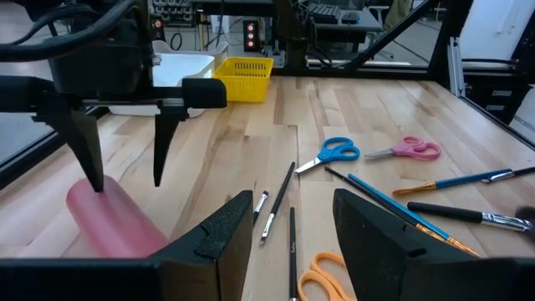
Question: Suppose a bug flipped the camera feed horizontally. Would the pink tube then show up to the left or right of the orange scissors at pixel (316,274)?
Answer: right

Question: With x set to the orange scissors at pixel (316,274)'s center column, would img[:, :x] contain the pink tube's center?
Answer: yes

Question: If they were matching objects, which would take up fewer pixels in this wrist-camera shot, the blue scissors at pixel (344,151) or the pink tube?
Answer: the blue scissors

Question: Suppose one were moved onto the camera's line of sight to the other, both keeping their distances. Which of the pink tube or the blue scissors at pixel (344,151) would do the blocking?
Answer: the pink tube

